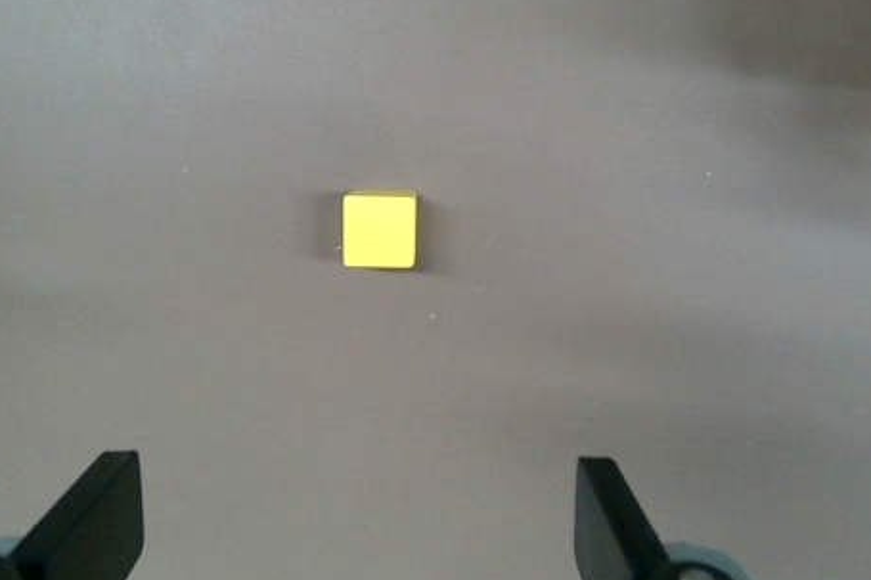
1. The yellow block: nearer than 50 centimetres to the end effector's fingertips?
Yes
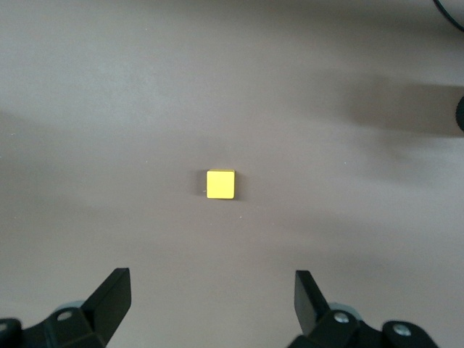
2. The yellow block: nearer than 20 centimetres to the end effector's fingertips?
No
